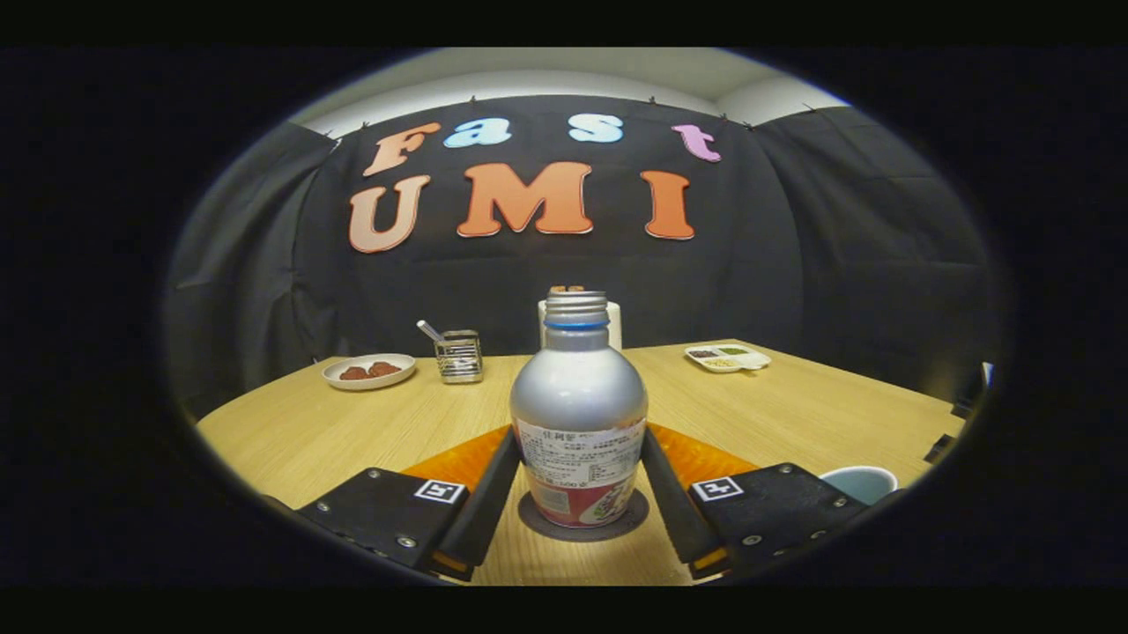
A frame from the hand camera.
Determine the vector, in millimeters, from the camera's origin to the bottle, with components along x forward, y right, z down. -> (102, 3, 36)
